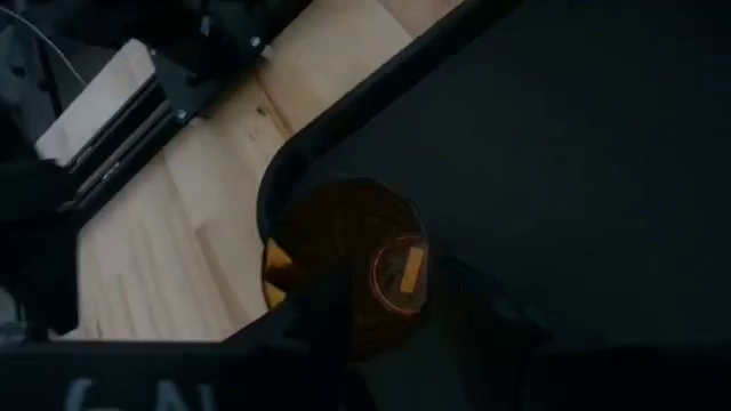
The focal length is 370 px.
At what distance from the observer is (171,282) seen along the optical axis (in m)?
0.348

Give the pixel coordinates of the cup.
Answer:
(344,223)

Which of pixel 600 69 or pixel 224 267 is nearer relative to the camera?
pixel 600 69

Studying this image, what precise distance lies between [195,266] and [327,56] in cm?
22.6

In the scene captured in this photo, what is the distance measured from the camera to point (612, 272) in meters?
0.210

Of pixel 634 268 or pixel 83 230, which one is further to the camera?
pixel 83 230

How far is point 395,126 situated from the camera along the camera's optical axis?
0.291 meters

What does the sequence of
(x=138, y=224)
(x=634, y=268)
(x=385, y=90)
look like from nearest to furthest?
(x=634, y=268) → (x=385, y=90) → (x=138, y=224)

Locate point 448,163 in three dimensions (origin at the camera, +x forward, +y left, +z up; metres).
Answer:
(0.267, -0.058, 0.033)

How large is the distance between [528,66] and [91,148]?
450mm

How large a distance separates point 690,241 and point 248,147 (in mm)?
332

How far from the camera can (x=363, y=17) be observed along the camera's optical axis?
319mm

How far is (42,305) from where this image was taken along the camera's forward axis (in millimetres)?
176

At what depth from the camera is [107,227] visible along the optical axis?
400 mm

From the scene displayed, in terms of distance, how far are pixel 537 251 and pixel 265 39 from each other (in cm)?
30.1

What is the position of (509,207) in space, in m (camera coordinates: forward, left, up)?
(0.243, -0.093, 0.001)

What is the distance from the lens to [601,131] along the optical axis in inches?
9.08

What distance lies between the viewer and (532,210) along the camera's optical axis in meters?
0.236
